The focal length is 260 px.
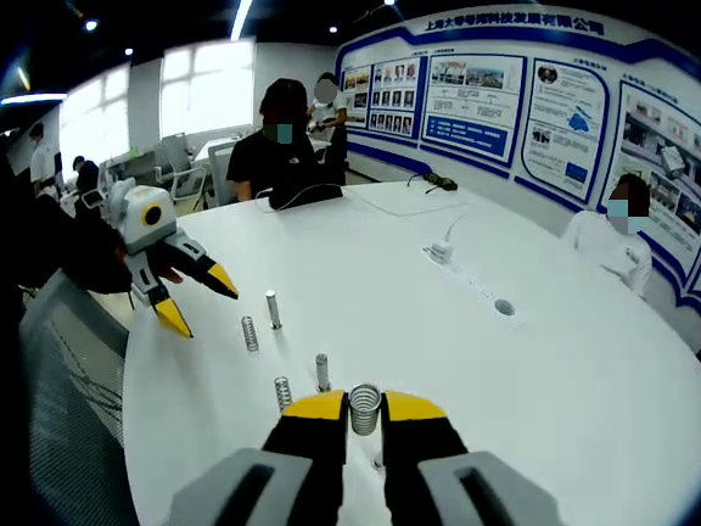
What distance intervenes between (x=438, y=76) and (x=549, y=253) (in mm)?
2490

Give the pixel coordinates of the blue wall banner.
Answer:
[508, 24]

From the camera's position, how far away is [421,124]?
255.9 cm

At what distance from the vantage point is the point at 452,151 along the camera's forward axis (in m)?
2.30

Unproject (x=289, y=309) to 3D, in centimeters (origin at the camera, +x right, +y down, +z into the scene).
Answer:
(-9.0, 6.8, 36.3)

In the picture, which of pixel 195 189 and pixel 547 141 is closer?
pixel 547 141

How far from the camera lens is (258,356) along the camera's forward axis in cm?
29.0

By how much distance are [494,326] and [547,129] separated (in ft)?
6.47

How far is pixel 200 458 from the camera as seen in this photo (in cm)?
16.6

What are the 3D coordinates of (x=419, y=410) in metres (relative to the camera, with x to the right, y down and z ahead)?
(0.024, 0.053, 0.079)

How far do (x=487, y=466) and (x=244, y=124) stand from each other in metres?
4.89

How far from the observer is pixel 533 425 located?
0.650 feet

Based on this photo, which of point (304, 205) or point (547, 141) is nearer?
point (304, 205)

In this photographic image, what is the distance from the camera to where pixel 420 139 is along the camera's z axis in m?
2.65

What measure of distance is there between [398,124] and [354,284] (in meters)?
3.11

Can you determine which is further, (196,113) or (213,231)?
(196,113)

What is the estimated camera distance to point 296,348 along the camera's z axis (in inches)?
11.99

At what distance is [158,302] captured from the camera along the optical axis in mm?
207
